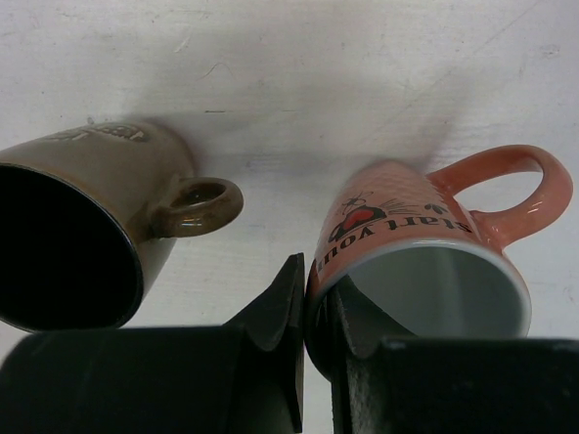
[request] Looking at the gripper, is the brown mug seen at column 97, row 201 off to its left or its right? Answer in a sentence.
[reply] That's left.
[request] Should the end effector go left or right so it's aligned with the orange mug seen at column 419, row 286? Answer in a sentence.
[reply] Pretty sure it's right.
